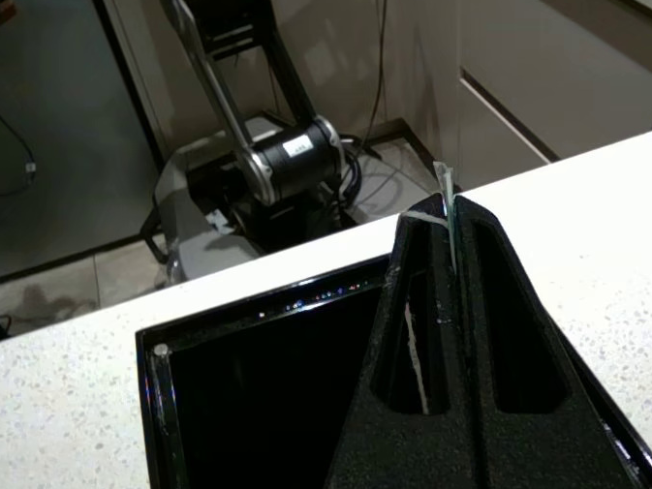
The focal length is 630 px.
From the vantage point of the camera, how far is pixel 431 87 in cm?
156.7

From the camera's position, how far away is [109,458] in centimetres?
36.9

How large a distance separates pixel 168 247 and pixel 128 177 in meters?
0.471

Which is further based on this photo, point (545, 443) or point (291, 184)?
point (291, 184)

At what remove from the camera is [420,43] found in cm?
152.4

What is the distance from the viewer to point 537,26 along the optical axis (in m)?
1.038

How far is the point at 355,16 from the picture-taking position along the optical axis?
162.0 centimetres

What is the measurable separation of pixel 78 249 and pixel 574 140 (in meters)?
1.357

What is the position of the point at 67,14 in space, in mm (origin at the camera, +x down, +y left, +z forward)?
(-508, 565, 1467)

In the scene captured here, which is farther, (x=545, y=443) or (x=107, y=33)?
(x=107, y=33)

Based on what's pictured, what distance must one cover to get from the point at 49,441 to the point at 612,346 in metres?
0.336

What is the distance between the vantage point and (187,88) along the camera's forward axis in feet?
5.491

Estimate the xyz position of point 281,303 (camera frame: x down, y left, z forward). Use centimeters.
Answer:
(2.2, 1.6, 23.3)

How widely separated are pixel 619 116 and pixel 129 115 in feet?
3.967

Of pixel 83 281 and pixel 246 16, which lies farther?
pixel 83 281

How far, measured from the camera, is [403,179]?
1.413 m

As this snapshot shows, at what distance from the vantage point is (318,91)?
174.3 centimetres

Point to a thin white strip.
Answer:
(444, 186)
